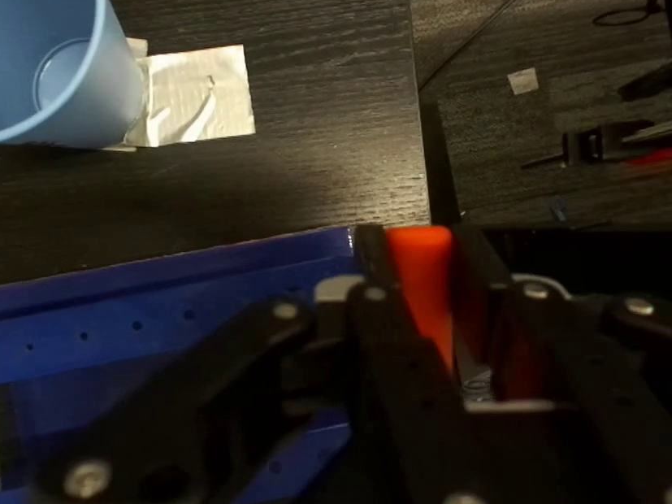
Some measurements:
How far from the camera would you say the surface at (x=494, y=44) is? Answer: 125.4 centimeters
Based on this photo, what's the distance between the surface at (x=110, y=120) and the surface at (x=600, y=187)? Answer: 120.1 centimeters
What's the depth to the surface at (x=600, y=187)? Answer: 125.5 centimeters
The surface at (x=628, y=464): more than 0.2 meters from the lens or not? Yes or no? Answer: No
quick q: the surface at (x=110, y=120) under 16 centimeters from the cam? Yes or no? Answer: No
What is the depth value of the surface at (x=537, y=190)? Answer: 125.4 centimeters
